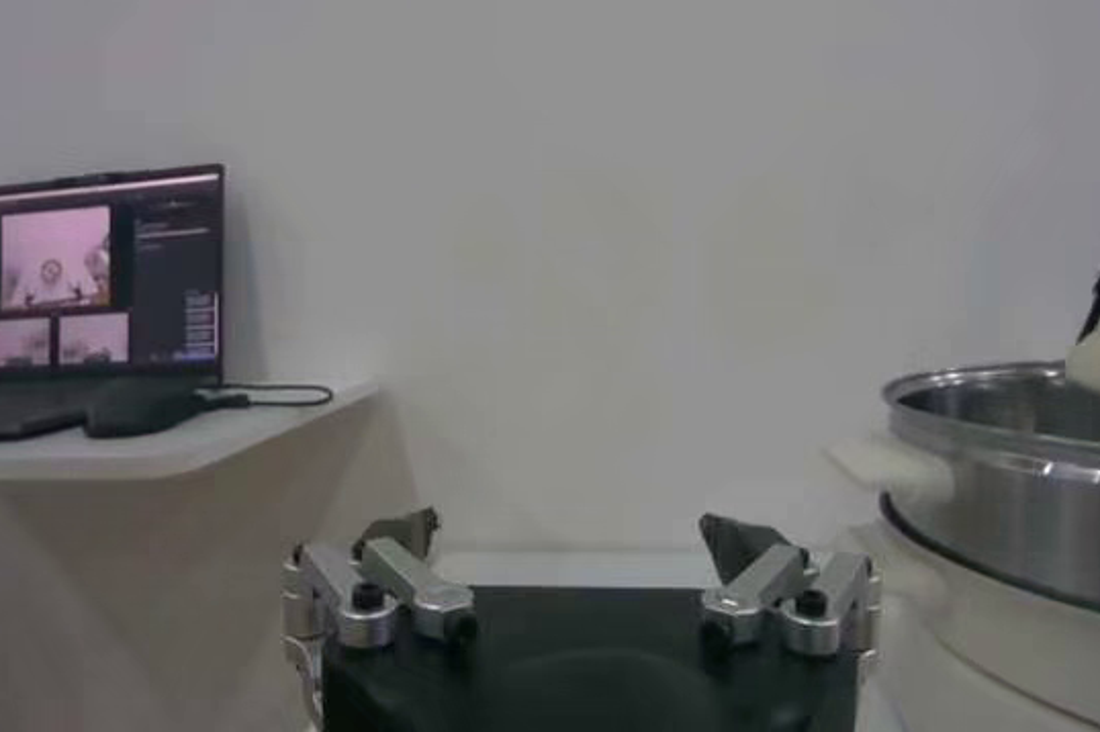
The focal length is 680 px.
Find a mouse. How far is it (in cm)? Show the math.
Location: (140, 405)
Endpoints: (88, 408), (207, 408)
Span in the image = 207 − 88 = 119 px
Real span ≈ 9.5 cm
Depth = focal length × real span ÷ span in the image = 680 × 9.5 ÷ 119 = 54.3 cm
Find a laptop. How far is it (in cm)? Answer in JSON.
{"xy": [95, 299], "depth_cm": 82.1}
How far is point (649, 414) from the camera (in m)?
0.74
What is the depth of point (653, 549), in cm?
74.8
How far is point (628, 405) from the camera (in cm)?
74.8
